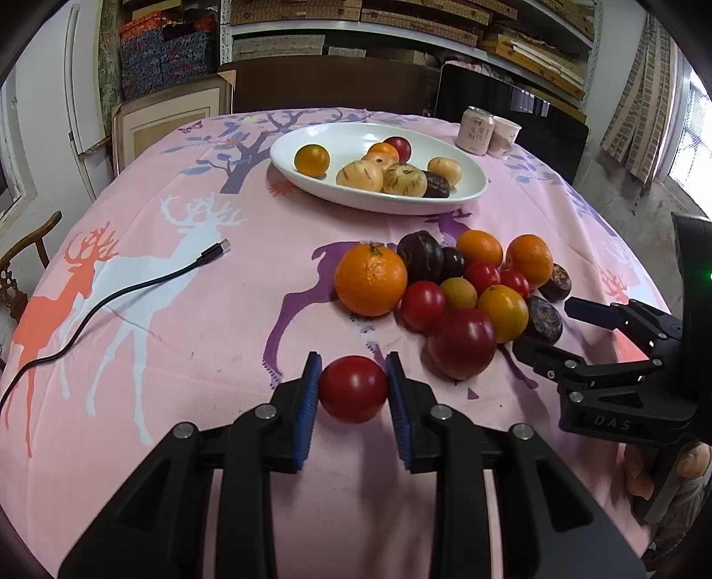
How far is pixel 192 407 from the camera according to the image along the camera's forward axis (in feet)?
0.395

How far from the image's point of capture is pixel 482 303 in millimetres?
162

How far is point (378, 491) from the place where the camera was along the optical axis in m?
0.106

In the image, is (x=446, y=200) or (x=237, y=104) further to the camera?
(x=237, y=104)

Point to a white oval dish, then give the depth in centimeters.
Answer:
(311, 184), 22.0 centimeters

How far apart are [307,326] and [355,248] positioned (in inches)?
2.23

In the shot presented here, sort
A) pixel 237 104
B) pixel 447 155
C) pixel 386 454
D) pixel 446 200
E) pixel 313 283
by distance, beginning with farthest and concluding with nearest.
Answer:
1. pixel 237 104
2. pixel 447 155
3. pixel 446 200
4. pixel 313 283
5. pixel 386 454

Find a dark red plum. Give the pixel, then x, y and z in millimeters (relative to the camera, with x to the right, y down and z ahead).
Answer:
(462, 342), at (57, 25, 134)

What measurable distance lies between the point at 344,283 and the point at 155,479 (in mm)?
136

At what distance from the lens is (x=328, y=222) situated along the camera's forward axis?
0.235 metres

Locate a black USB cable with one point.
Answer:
(111, 299)

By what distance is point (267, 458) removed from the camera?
0.062m

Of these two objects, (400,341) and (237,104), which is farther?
(237,104)

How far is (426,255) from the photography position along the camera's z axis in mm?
169

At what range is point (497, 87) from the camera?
176.1 cm

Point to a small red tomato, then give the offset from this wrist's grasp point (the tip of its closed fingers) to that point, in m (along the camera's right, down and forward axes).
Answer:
(353, 389), offset (0.001, 0.002, -0.030)

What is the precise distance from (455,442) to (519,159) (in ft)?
2.055

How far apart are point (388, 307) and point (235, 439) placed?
0.375ft

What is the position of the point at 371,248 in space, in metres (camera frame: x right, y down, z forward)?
(0.011, -0.027, 0.163)

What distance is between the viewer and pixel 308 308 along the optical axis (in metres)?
0.174

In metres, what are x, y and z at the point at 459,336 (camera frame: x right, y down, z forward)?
(0.057, 0.022, 0.136)
